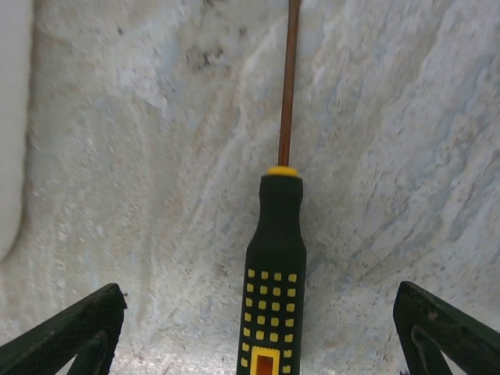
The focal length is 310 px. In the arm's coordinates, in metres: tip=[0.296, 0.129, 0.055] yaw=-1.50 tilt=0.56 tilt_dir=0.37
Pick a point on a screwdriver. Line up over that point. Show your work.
Screwdriver: at (275, 258)
Going straight down, the gripper lands at: (269, 282)
Gap right in the picture ≈ 0.003 m
Gap up in the picture ≈ 0.009 m
Picture right, in the arm's axes = (cos(yaw), sin(yaw)) = (cos(-1.50), sin(-1.50)) = (0.071, -0.997)
Picture up, in the arm's axes = (-sin(yaw), cos(yaw)) = (0.997, 0.071)
Move = gap right × picture right + gap up × picture up = 0.003 × (0.071, -0.997) + 0.009 × (0.997, 0.071) = (0.009, -0.002) m
Target = tip + move = (0.296, 0.129) + (0.009, -0.002) = (0.305, 0.127) m
Length of the move = √(0.009² + (-0.002)²) = 0.009 m
Already lined up (within 0.02 m)? 0.009 < 0.02, so yes
